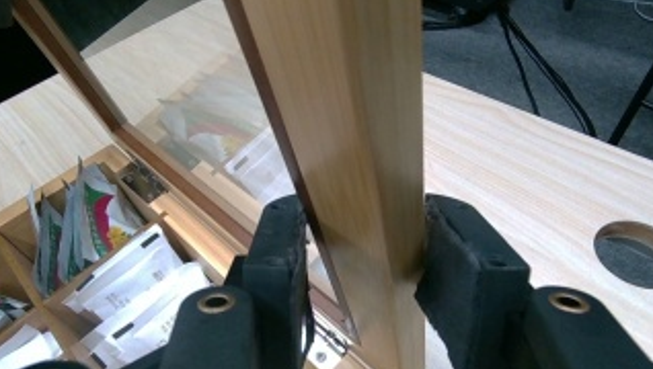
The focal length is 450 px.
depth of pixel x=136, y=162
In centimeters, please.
26.3 centimeters

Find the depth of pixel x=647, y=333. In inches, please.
9.4 inches

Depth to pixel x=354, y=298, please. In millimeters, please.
116 millimeters

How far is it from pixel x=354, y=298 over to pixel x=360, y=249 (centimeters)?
3.1 centimeters

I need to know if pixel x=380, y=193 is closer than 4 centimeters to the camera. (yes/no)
no

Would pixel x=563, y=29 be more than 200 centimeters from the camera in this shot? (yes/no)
no

